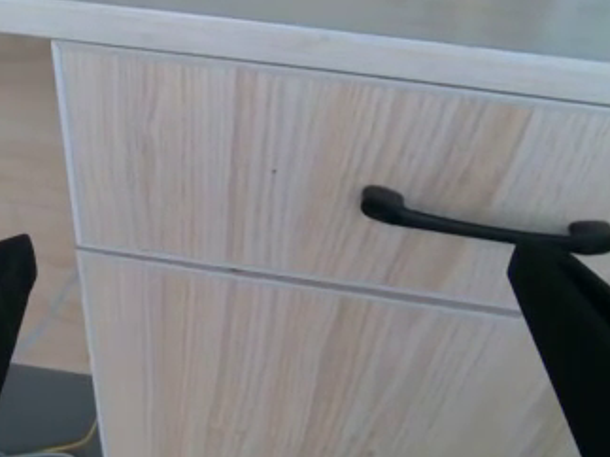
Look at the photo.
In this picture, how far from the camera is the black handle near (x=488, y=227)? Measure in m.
about 0.325 metres
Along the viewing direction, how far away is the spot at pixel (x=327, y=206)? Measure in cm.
about 33.9 centimetres
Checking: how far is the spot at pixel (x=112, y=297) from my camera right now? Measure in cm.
about 39.5 centimetres
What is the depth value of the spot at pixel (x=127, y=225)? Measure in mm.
about 356 millimetres
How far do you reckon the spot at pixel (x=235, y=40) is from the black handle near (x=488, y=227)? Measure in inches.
about 6.0 inches
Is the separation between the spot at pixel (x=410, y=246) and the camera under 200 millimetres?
no
